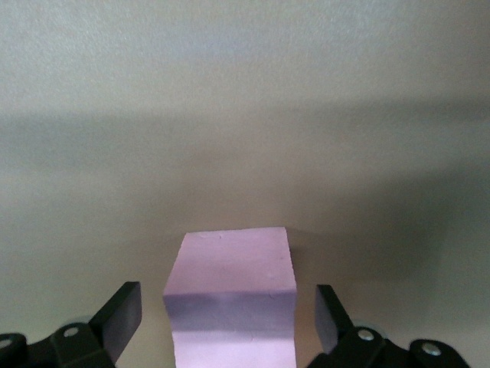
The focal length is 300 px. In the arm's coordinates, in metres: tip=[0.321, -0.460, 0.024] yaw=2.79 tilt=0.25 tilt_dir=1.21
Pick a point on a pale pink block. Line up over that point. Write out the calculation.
Pale pink block: at (230, 299)
Spot straight below the gripper: (228, 299)
Error right in the picture ≈ 0.004 m
Error up in the picture ≈ 0.019 m
Picture right, in the arm's axes = (cos(yaw), sin(yaw)) = (cos(2.79), sin(2.79)) = (-0.939, 0.344)
Picture up, in the arm's axes = (-sin(yaw), cos(yaw)) = (-0.344, -0.939)
Move = error right · picture right + error up · picture up = 0.004 · (-0.939, 0.344) + 0.019 · (-0.344, -0.939) = (-0.010, -0.016) m
Goal = tip + move = (0.321, -0.460) + (-0.010, -0.016) = (0.311, -0.476) m
Length of the move = √((-0.010)² + (-0.016)²) = 0.019 m
Already lined up (within 0.02 m)? 0.019 < 0.02, so yes
